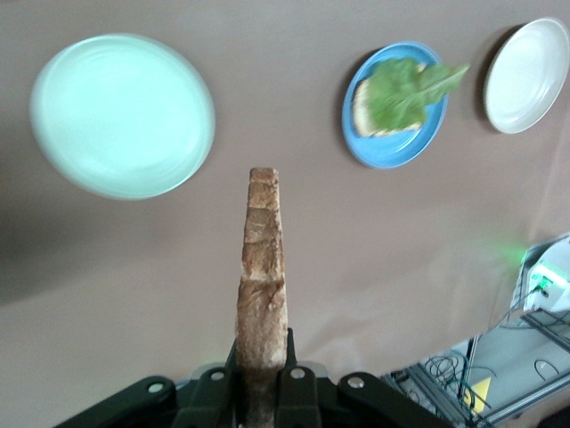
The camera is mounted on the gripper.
camera-to-pixel 383,36 distance (centimeters): 53.0
depth to pixel 306,53 (centimeters): 50.0
viewer distance to pixel 333,64 (centimeters): 52.1
